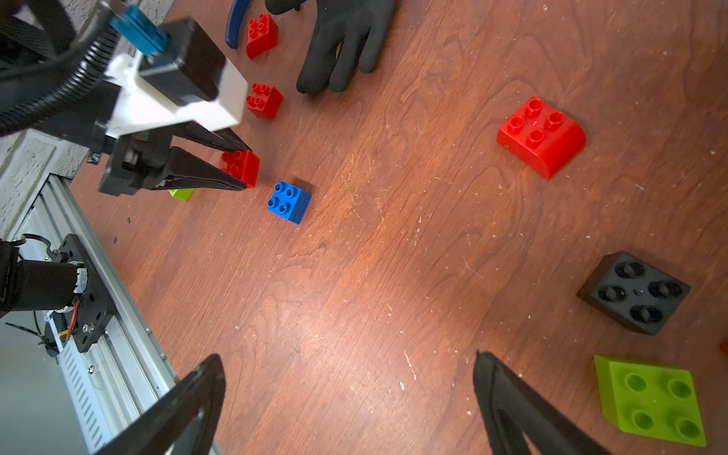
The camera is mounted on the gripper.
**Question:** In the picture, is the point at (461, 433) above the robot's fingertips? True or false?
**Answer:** False

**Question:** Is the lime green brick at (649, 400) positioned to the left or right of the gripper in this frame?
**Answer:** Right

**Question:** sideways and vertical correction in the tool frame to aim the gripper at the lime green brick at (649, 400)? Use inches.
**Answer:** Right by 6.0in; down by 1.8in

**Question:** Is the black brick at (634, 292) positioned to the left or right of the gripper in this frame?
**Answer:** Right

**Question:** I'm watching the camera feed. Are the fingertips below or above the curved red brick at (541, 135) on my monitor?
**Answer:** Below

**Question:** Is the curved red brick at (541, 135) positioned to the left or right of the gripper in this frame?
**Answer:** Right

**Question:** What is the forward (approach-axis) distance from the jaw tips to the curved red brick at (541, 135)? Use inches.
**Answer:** 4.8in

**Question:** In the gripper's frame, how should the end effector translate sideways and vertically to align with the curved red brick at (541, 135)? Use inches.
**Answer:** Right by 5.1in; up by 2.4in

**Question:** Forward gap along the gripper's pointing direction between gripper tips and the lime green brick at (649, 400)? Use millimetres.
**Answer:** 18mm

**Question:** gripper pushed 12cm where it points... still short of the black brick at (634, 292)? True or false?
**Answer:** False

